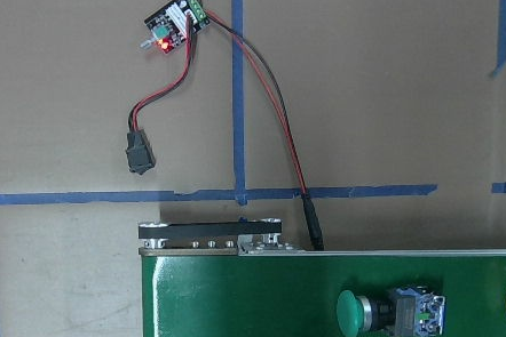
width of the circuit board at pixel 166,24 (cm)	3.3
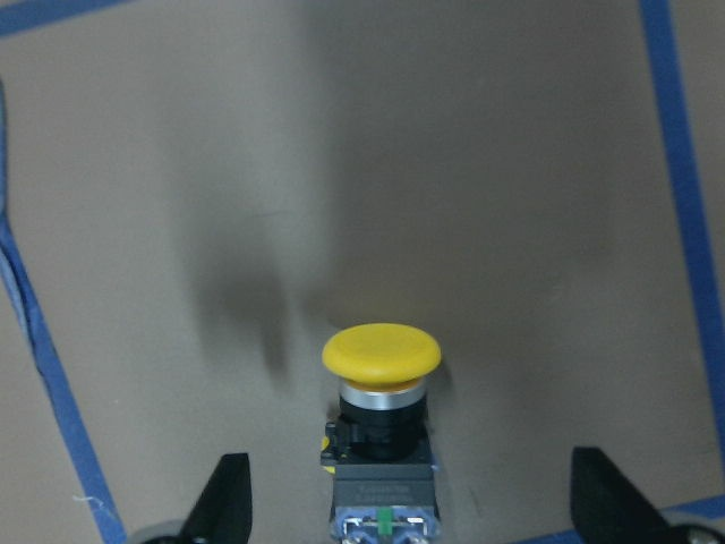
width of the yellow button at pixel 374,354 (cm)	3.7
